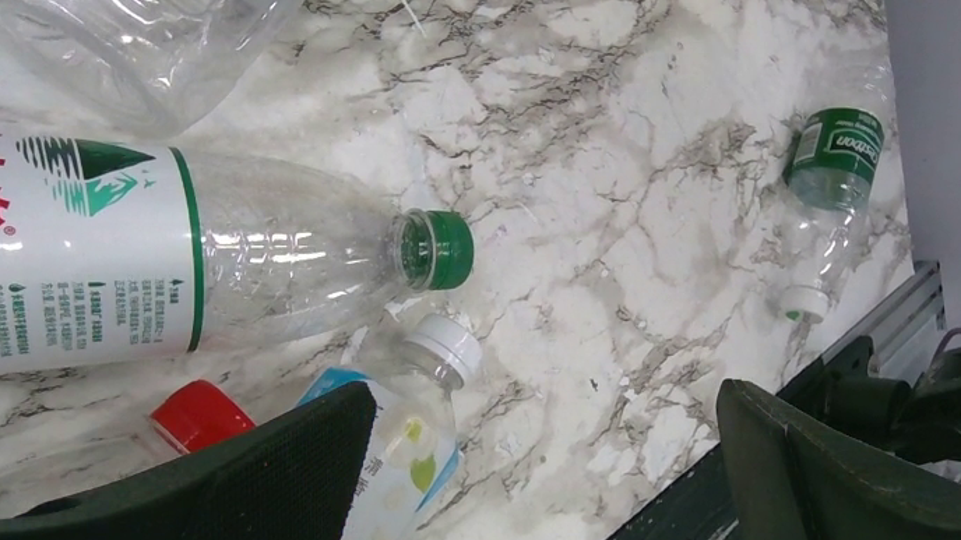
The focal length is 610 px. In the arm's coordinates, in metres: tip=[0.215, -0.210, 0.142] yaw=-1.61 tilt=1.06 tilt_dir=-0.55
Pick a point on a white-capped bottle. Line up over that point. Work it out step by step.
White-capped bottle: at (409, 409)
Spot straight below the gripper: (334, 360)
Gap right in the picture ≈ 0.005 m
Gap up in the picture ≈ -0.015 m
Picture right, in the arm's axes = (cos(yaw), sin(yaw)) = (cos(-1.61), sin(-1.61)) = (-0.039, -0.999)
Picture up, in the arm's axes = (-sin(yaw), cos(yaw)) = (0.999, -0.039)
Move = gap right · picture right + gap up · picture up = 0.005 · (-0.039, -0.999) + (-0.015) · (0.999, -0.039) = (-0.015, -0.004) m
New position = tip + move = (0.215, -0.210) + (-0.015, -0.004) = (0.200, -0.214) m
Length of the move = √((-0.015)² + (-0.004)²) = 0.016 m
Lined up already (within 0.02 m)? 0.016 < 0.02, so yes
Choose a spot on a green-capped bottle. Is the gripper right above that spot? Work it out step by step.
Green-capped bottle: at (186, 261)
Spot straight below the gripper: (334, 360)
Gap right in the picture ≈ -0.063 m
Gap up in the picture ≈ 0.033 m
Picture right, in the arm's axes = (cos(yaw), sin(yaw)) = (cos(-1.61), sin(-1.61)) = (-0.039, -0.999)
Picture up, in the arm's axes = (-sin(yaw), cos(yaw)) = (0.999, -0.039)
Move = gap right · picture right + gap up · picture up = -0.063 · (-0.039, -0.999) + 0.033 · (0.999, -0.039) = (0.035, 0.062) m
New position = tip + move = (0.215, -0.210) + (0.035, 0.062) = (0.250, -0.148) m
Length of the move = √(0.035² + 0.062²) = 0.071 m
Lined up (within 0.02 m)? 0.071 ≥ 0.02, so no
